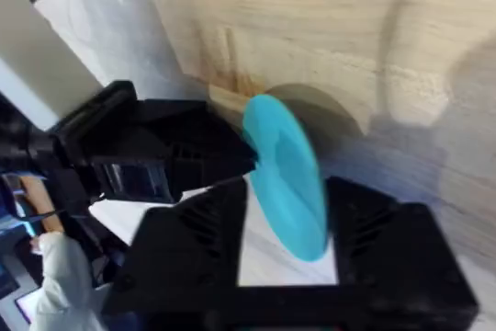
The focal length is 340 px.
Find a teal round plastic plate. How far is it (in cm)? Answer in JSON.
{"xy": [286, 180], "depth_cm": 22.5}
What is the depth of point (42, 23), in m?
0.229
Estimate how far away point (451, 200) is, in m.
0.184
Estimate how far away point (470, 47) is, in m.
0.147
